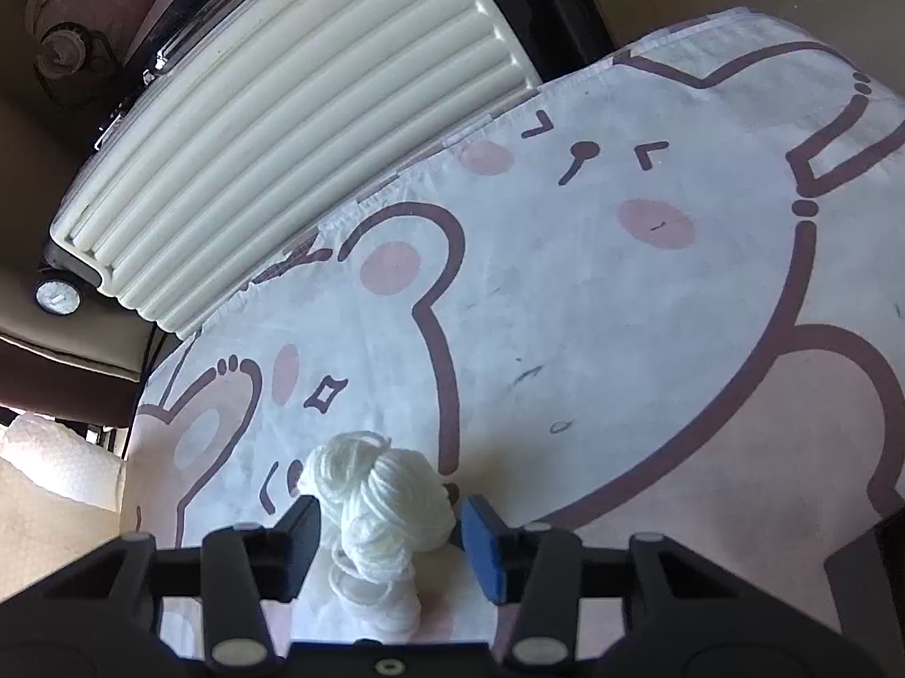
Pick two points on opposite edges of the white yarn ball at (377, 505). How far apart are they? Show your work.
Physical size: about 6.0 cm
Edges: (323, 444), (419, 551)
Apparent size = sqrt((419 - 323)^2 + (551 - 444)^2) = 144 px
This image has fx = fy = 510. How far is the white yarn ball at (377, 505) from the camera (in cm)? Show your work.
Distance = focal length * physical size / apparent size = 510 * 6.0 / 144 = 21.2 cm
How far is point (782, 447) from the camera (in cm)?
15.5
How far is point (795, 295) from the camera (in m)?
0.171
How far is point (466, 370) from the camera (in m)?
0.267
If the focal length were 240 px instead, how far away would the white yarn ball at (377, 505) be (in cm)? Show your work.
Distance = focal length * physical size / apparent size = 240 * 6.0 / 144 = 10.0 cm
